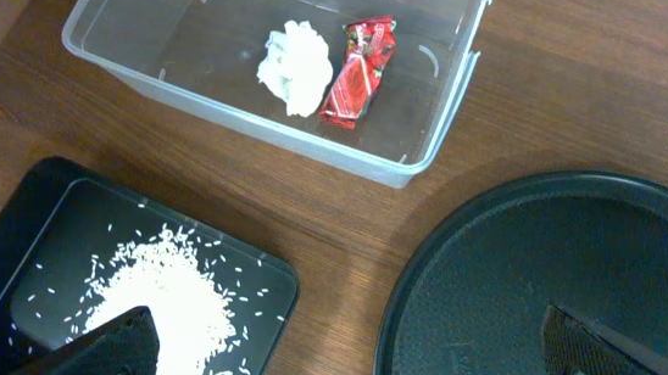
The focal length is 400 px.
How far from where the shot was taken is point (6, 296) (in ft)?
1.229

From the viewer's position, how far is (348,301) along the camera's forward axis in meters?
0.351

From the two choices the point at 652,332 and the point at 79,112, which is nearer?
the point at 652,332

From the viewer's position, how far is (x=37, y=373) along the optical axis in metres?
0.066

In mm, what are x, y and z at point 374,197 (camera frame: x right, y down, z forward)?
(39, 10, 373)

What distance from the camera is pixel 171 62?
1.404 ft

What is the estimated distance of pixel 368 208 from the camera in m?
0.371

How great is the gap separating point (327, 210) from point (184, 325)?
162 mm

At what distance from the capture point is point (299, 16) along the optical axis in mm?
429

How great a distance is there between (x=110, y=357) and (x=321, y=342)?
28.5 centimetres

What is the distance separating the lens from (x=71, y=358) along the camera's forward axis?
0.231 feet

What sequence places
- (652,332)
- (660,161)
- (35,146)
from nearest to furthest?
1. (652,332)
2. (660,161)
3. (35,146)

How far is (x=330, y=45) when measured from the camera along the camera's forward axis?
1.361 feet

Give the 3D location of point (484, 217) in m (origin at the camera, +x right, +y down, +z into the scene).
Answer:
(0.137, 0.027, 0.354)

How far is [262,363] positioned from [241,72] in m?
0.284

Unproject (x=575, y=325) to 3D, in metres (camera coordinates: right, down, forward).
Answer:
(0.051, 0.029, 0.080)

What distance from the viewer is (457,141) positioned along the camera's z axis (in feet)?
1.251

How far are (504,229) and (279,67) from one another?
0.841 ft

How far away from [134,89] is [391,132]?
257 millimetres

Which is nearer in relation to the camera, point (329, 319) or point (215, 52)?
point (329, 319)

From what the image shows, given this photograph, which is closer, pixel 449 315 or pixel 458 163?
pixel 449 315

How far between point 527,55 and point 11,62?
1.830 ft

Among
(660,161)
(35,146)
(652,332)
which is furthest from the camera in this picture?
(35,146)
